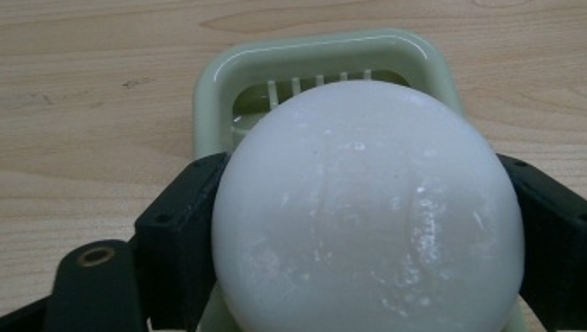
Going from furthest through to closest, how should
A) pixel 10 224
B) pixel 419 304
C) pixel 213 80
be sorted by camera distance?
pixel 10 224, pixel 213 80, pixel 419 304

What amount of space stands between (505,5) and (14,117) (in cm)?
22.0

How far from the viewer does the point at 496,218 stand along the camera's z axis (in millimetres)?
67

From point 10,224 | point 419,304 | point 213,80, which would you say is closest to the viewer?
point 419,304

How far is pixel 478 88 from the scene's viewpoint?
0.495 ft

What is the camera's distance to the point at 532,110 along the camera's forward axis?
14.7 cm

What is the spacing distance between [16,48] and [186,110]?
8.3cm

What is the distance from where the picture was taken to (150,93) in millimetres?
155

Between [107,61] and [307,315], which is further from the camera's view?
[107,61]

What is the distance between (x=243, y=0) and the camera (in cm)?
16.8

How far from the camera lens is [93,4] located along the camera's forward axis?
170mm

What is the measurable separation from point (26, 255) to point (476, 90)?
186 mm

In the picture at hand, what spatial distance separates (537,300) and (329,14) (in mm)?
138

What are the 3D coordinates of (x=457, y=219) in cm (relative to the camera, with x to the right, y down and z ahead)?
(3.0, 1.0, 6.6)

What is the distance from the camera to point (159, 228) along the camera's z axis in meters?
0.067

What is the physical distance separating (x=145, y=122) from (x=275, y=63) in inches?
2.46

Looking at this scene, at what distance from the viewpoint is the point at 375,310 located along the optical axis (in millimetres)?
62

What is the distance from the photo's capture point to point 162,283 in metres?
0.070

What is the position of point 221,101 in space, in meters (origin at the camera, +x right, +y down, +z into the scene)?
(-0.023, -0.021, 0.120)

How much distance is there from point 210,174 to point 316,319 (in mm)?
39

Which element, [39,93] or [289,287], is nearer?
[289,287]

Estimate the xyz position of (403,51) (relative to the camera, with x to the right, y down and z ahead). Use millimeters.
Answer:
(38, -40, 123)

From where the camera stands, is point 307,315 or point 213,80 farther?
point 213,80
